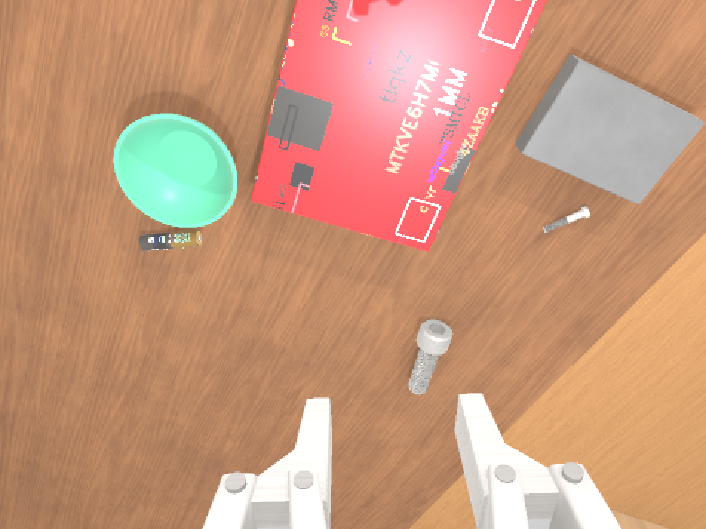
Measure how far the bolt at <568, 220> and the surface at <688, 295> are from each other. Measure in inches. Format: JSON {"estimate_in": 43.6}
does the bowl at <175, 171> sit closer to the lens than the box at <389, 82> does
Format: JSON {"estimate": false}
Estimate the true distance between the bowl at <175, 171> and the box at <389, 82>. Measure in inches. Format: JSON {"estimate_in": 7.2}
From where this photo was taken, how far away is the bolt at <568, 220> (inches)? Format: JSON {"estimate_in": 17.2}
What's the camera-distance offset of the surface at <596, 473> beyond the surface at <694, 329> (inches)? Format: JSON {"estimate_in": 13.6}
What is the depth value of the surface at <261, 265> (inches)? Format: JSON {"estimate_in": 18.7}
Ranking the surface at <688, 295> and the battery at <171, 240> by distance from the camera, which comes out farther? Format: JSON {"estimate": "surface at <688, 295>"}
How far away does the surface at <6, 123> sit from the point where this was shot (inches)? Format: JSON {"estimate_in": 16.0}
